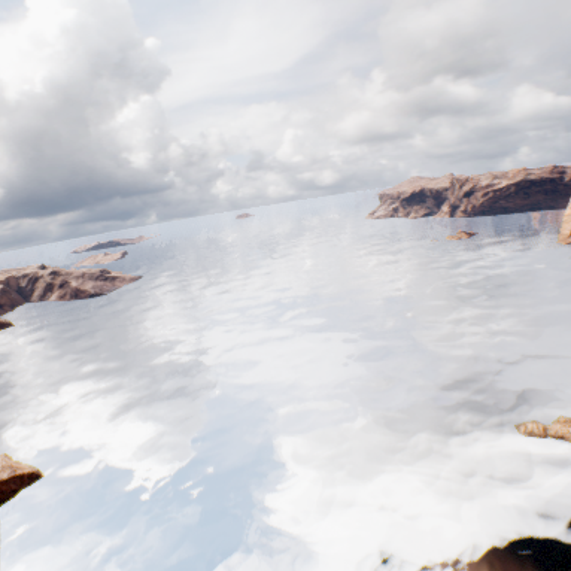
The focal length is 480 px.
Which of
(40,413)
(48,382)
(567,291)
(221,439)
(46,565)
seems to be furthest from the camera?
(567,291)

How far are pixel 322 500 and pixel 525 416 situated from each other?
22.0 metres

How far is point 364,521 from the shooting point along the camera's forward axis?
3866cm

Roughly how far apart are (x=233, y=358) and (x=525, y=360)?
38479mm

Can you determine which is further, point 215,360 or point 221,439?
point 215,360

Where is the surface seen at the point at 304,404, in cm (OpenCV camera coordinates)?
(172, 1347, 5756)

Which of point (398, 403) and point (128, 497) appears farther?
point (398, 403)

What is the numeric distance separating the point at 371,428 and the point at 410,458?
5.95m

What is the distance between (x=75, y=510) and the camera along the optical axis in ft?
141

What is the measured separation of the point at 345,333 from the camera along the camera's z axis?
7954 centimetres

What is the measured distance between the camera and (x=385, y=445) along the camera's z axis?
48054mm

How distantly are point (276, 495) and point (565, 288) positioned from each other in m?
67.1

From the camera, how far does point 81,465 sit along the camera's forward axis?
49.9 m

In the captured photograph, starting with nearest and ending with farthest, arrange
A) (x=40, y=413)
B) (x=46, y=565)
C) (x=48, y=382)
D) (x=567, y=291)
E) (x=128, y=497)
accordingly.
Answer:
(x=46, y=565), (x=128, y=497), (x=40, y=413), (x=48, y=382), (x=567, y=291)

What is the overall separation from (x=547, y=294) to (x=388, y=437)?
50604 millimetres

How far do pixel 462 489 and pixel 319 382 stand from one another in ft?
78.7

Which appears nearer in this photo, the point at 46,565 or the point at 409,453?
the point at 46,565

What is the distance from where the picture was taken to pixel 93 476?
47808 mm

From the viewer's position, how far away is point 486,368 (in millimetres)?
61168

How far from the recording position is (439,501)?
40.0 metres

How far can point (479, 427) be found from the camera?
49.3 meters

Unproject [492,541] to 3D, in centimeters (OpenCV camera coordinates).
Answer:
(1322, 1665, 3581)

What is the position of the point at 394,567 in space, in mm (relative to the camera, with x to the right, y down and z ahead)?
(6631, 18005, 34427)
